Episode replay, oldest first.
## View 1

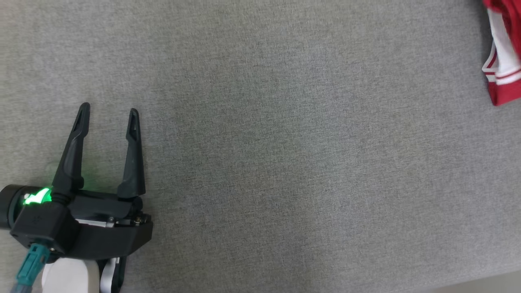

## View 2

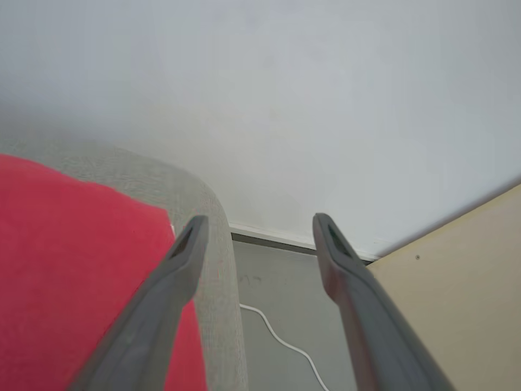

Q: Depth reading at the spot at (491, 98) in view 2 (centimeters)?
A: 43.5 cm.
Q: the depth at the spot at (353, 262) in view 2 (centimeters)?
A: 8.5 cm.
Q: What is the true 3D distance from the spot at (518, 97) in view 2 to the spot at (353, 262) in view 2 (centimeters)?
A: 57.2 cm.
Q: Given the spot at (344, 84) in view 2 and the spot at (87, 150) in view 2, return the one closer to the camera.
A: The spot at (87, 150) in view 2.
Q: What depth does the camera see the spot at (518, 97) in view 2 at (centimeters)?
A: 43.6 cm.
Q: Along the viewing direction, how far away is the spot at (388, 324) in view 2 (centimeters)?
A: 6.5 cm.
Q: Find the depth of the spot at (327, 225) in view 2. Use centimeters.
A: 10.2 cm.
